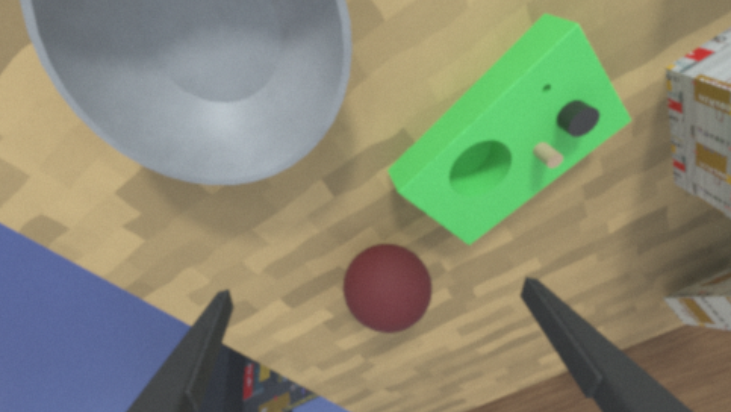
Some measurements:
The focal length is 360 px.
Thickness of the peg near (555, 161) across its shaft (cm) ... 0.8 cm
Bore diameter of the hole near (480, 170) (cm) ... 3.3 cm
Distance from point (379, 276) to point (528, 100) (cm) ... 11.5 cm
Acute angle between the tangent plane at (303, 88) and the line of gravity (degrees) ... 38 deg
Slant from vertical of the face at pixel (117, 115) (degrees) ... 25 deg
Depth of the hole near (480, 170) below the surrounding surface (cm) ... 2.2 cm
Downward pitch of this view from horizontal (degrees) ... 52 deg
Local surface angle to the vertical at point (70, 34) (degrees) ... 27 deg
